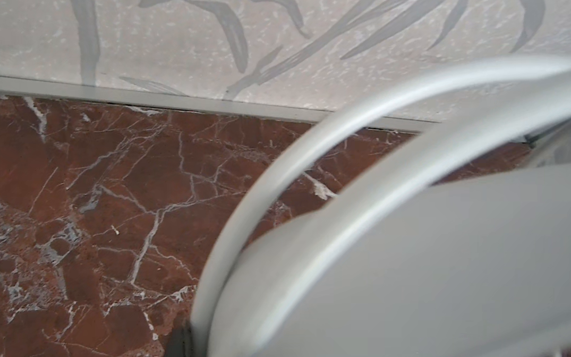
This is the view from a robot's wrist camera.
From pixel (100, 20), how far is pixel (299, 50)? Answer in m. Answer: 0.256 m
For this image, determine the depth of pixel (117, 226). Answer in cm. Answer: It's about 37.9 cm away.
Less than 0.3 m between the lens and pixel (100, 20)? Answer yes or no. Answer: no
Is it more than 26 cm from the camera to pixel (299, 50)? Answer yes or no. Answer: yes
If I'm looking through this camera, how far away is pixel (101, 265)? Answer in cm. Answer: About 35.8 cm.
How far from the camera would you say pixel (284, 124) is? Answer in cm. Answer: 54.0 cm, roughly.
